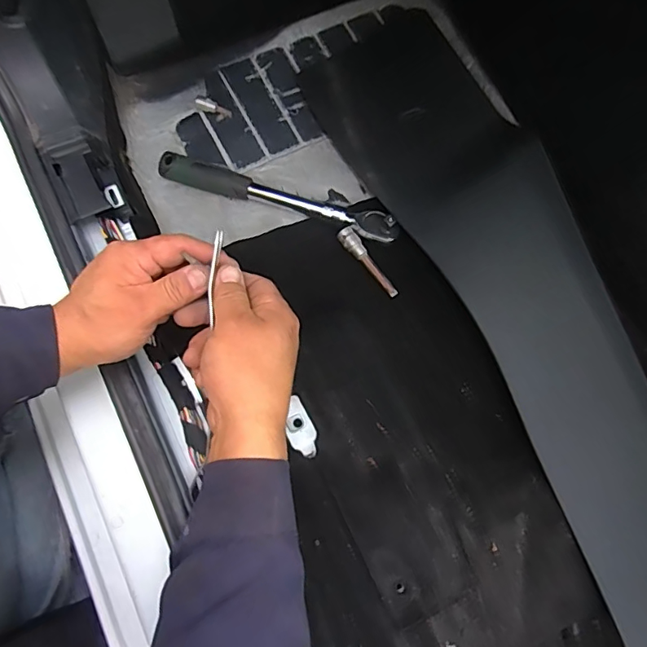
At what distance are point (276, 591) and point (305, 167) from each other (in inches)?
19.83

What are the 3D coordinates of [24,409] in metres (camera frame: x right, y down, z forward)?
(-0.303, 0.087, 0.502)

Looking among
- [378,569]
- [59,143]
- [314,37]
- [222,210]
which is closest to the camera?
[378,569]

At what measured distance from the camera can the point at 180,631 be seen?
0.300 meters

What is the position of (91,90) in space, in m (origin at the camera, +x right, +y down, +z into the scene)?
(-0.259, -0.260, 0.556)

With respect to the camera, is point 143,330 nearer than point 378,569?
Yes

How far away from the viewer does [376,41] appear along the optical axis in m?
0.705

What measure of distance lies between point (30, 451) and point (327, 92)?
1.861ft

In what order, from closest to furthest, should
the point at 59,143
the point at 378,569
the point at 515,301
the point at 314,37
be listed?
the point at 378,569 → the point at 59,143 → the point at 515,301 → the point at 314,37

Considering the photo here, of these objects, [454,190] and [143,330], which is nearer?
[143,330]

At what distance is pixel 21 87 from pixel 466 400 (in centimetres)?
56.7

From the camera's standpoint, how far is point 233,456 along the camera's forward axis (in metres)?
0.328

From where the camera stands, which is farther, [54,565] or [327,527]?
[54,565]

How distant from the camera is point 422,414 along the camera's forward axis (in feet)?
1.793

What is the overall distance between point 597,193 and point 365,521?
19.44 inches

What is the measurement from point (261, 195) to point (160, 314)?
0.968 ft

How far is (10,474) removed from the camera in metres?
0.477

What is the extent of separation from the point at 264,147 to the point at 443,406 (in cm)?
40.1

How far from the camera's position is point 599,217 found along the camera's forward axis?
0.631m

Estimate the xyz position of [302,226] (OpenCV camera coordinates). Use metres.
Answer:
(-0.026, -0.121, 0.622)

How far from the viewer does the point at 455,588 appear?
1.440 feet

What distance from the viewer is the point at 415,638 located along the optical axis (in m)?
0.433

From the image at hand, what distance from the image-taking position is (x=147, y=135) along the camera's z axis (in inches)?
25.76
